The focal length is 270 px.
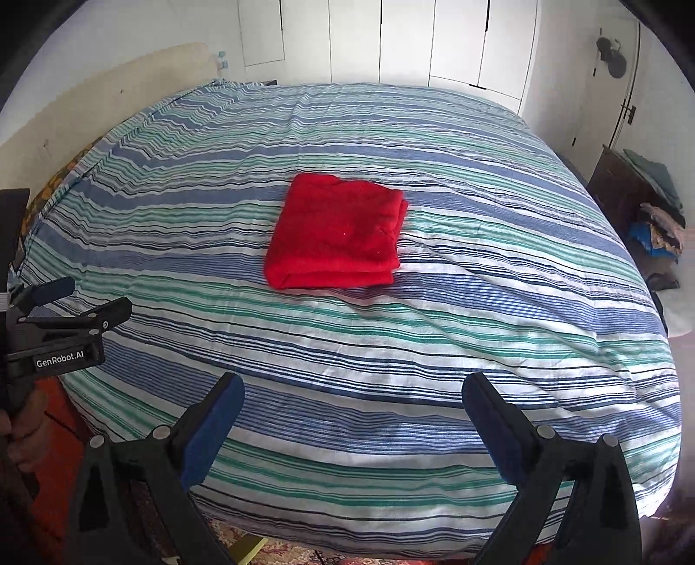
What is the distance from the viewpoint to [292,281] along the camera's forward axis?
36.1cm

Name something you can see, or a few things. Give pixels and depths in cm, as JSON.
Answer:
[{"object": "striped sheet", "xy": [478, 304], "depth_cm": 36.1}]

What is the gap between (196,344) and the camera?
314 millimetres

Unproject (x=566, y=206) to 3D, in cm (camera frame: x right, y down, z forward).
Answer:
(51.9, -23.5, 50.3)

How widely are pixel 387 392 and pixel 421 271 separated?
0.613ft

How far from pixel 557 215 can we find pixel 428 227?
13.51 inches

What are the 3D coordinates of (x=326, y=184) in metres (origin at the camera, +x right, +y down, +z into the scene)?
(-0.058, -0.204, 0.449)

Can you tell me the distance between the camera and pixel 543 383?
0.293 metres

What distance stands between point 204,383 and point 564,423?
0.463 m

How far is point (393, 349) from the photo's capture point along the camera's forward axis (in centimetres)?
32.3

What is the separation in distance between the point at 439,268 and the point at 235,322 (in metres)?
0.304

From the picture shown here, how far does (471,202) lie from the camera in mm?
485

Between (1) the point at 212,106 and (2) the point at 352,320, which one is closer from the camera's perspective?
(2) the point at 352,320

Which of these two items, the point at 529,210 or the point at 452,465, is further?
the point at 529,210

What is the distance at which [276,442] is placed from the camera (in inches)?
9.89

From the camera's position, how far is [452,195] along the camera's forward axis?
0.498 m

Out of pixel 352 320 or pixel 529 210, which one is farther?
pixel 529 210

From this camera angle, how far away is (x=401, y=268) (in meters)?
0.395
